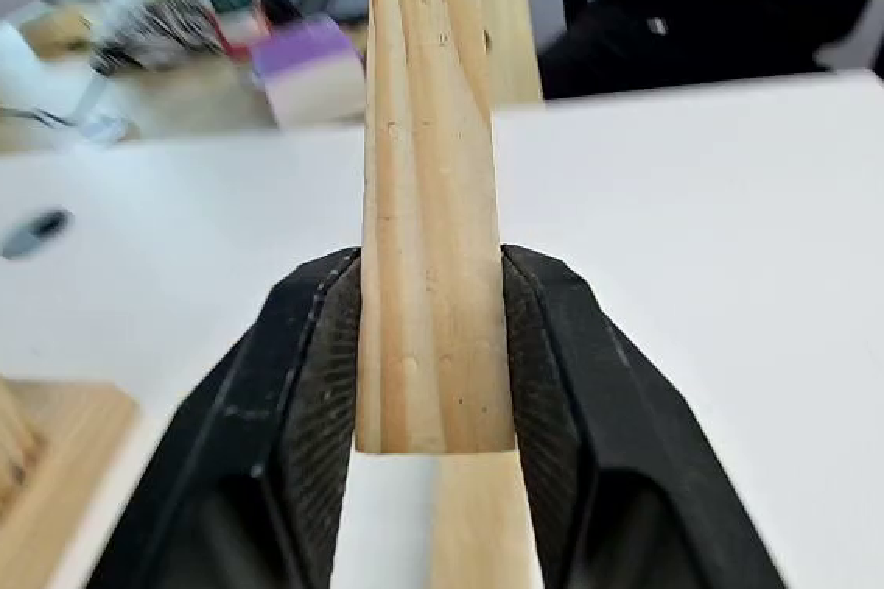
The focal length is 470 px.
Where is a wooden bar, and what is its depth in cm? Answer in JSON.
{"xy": [433, 342], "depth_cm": 8.7}
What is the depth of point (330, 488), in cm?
6.6
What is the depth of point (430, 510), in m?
0.180
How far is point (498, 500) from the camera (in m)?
0.162
